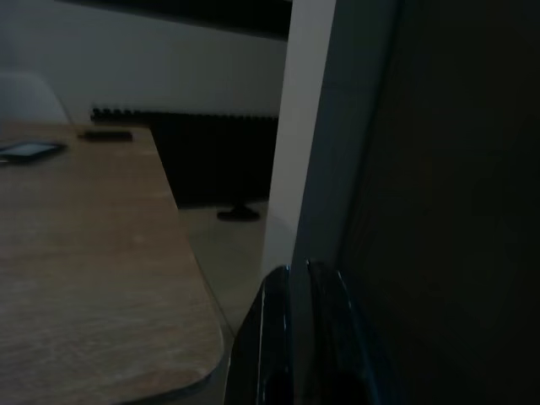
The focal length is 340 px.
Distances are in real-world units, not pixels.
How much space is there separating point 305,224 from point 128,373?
1.946 ft

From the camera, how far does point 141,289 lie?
0.794ft

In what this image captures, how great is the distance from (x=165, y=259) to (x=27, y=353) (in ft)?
0.38

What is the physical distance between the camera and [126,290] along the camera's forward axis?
0.24 m

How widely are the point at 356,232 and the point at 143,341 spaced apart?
631 millimetres

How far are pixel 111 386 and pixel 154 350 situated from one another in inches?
1.13

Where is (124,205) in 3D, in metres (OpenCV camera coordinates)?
(-0.163, 0.007, 0.374)

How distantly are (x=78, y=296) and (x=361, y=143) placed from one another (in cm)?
63.0

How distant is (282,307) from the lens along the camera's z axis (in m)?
0.08

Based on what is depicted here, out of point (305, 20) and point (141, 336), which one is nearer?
point (141, 336)

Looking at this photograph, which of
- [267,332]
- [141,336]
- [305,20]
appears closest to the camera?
[267,332]

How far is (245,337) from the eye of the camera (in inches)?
2.93

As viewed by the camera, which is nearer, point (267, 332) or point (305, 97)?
point (267, 332)

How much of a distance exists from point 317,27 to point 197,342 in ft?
1.97

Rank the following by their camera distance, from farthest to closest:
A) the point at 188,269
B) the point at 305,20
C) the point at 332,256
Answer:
the point at 332,256
the point at 305,20
the point at 188,269

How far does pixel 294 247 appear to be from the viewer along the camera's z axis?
0.77m

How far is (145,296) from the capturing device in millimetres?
236

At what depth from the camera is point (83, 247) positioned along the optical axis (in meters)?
0.28

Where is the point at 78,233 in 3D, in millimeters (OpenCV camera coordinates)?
(-175, 31, 304)

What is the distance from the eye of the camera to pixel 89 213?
13.62 inches

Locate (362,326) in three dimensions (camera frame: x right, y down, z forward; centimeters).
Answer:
(2.0, 2.8, 7.5)

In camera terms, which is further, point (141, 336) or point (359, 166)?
point (359, 166)

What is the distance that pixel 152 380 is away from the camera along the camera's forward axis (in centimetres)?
17.6
